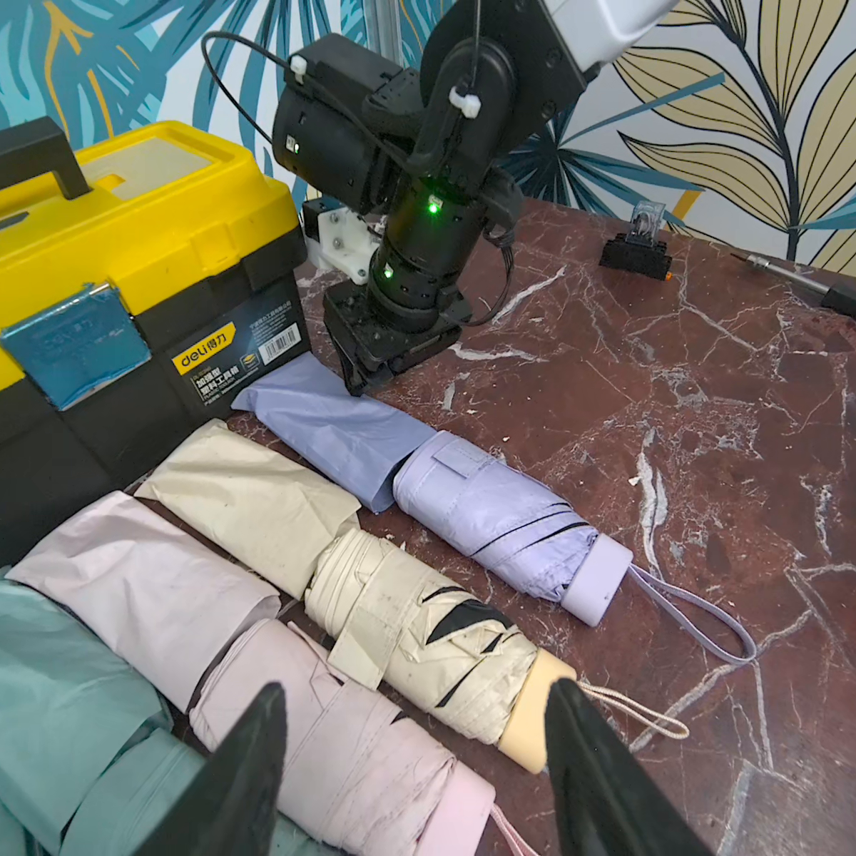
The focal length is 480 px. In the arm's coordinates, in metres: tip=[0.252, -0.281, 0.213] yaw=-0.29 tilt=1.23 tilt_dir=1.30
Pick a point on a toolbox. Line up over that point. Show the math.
Toolbox: pixel (43, 304)
Going straight down, the gripper lands at: (439, 820)
Gap right in the image ≈ -0.224 m
Gap up in the image ≈ 0.217 m
Image right, in the arm's axes = (cos(yaw), sin(yaw)) = (cos(-0.29), sin(-0.29)) = (0.958, -0.286)
Image up, in the arm's axes = (-sin(yaw), cos(yaw)) = (0.286, 0.958)
Move = gap right × image right + gap up × image up = -0.224 × (0.958, -0.286) + 0.217 × (0.286, 0.958) = (-0.153, 0.272) m
Target = tip + move = (0.252, -0.281) + (-0.153, 0.272) = (0.099, -0.009) m
Distance to move = √((-0.153)² + 0.272²) = 0.312 m
Already lined up (within 0.02 m)? 0.312 ≥ 0.02, so no
